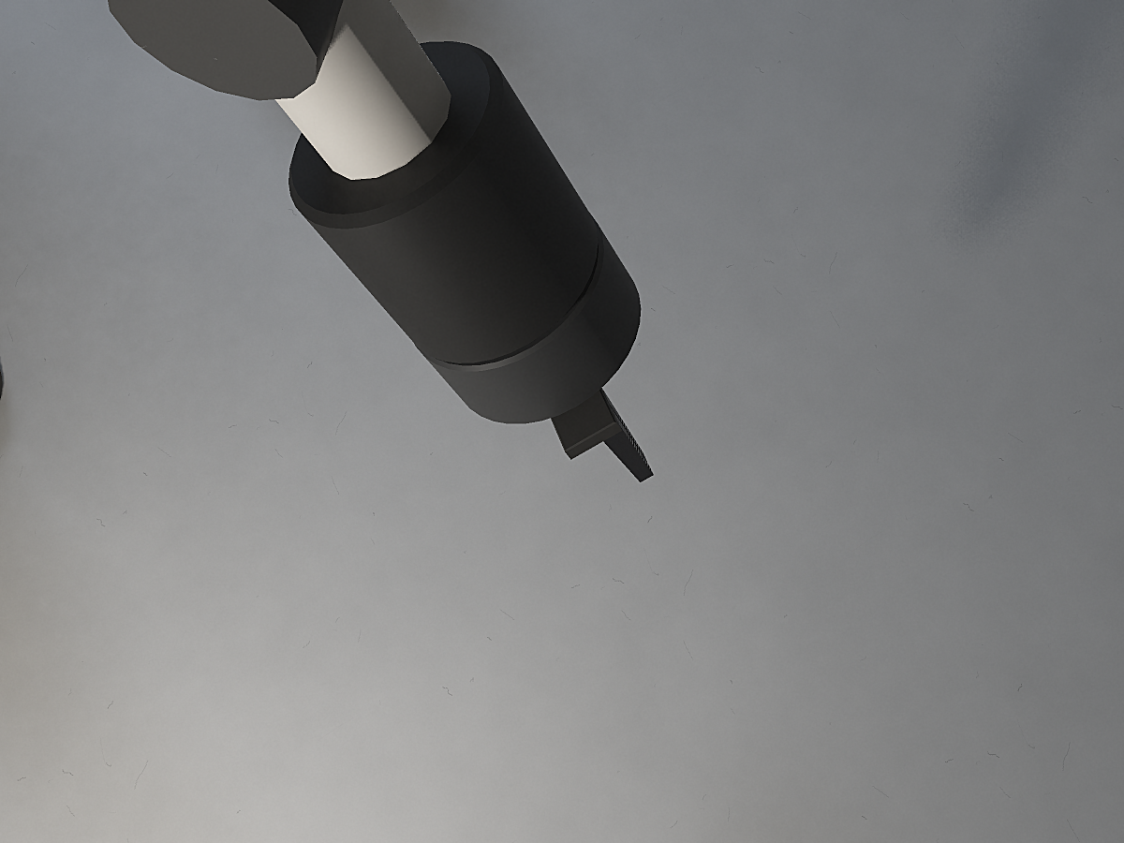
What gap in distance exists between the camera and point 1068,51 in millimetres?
839

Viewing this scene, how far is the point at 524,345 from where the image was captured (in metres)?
0.436

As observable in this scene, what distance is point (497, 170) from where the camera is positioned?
39.3cm

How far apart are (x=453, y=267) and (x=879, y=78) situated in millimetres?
512

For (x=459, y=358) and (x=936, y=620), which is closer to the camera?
(x=459, y=358)

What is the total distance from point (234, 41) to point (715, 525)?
0.449 meters

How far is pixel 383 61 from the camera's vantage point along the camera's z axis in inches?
14.61

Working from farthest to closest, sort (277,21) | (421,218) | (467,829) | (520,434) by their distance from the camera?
1. (520,434)
2. (467,829)
3. (421,218)
4. (277,21)

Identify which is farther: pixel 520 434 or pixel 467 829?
pixel 520 434

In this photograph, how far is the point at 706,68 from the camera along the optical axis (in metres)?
0.834

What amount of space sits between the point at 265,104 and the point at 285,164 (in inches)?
1.75

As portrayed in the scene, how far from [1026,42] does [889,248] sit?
0.569 ft

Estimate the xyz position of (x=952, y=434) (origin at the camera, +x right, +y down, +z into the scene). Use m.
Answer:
(0.217, 0.007, 0.751)

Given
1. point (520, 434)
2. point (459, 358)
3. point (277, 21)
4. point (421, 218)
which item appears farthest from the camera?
point (520, 434)

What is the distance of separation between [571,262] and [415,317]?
0.053 m

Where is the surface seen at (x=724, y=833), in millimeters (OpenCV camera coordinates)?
(81, 206, 677)

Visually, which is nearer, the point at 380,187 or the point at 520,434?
the point at 380,187

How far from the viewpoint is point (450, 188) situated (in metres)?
0.385

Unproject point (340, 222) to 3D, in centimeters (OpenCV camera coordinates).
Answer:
(-6.4, -5.8, 39.3)

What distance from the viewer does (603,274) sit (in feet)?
1.468

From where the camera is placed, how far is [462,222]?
0.394m

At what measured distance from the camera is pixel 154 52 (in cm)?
36.0

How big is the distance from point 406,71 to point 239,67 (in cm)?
4.7
